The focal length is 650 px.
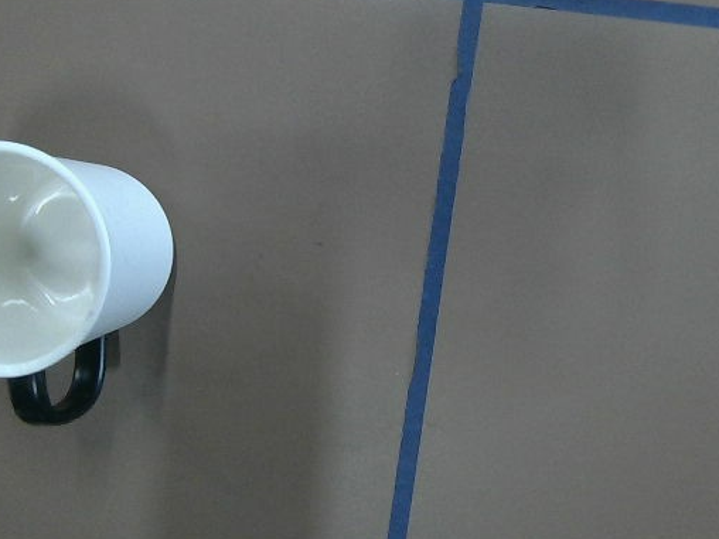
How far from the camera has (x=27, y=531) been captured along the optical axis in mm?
354

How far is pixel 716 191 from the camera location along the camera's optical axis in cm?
31.7

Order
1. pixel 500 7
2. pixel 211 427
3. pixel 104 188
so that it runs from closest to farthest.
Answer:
pixel 104 188 < pixel 500 7 < pixel 211 427

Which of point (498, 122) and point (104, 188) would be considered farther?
point (498, 122)

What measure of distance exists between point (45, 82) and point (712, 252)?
347 millimetres

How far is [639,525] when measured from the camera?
33.2 cm

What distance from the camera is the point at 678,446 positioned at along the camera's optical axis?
0.328 metres

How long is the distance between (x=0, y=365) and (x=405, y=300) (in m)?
0.181

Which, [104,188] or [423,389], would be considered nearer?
[104,188]

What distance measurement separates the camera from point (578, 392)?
0.329m

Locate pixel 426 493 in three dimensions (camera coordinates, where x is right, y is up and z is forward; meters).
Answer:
(0.034, -0.114, 0.338)

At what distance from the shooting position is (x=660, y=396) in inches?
12.86

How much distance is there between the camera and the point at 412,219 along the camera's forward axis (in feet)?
1.077

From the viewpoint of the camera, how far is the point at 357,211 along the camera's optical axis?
33.0 centimetres

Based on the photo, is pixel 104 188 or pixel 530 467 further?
pixel 530 467

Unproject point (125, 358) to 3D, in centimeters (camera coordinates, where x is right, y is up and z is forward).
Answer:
(-12.2, -4.6, 34.4)

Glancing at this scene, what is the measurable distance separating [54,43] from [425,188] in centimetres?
20.4

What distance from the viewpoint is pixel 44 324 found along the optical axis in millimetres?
307

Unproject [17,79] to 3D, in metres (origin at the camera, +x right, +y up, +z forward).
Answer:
(-0.176, 0.098, 0.337)

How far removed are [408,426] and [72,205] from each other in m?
0.194

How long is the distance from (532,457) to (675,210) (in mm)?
143

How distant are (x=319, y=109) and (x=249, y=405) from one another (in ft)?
0.510

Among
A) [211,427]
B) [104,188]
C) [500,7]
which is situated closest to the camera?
[104,188]
